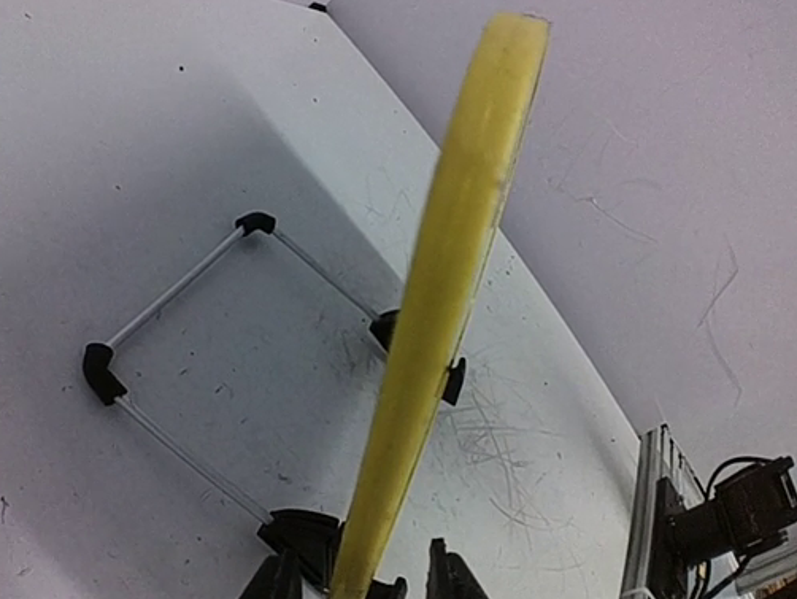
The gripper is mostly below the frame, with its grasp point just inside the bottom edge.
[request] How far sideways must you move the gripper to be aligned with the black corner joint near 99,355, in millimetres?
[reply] It's 108 mm left.
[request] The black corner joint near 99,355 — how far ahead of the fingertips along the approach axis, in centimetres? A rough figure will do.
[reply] The black corner joint near 99,355 is 10 cm ahead.
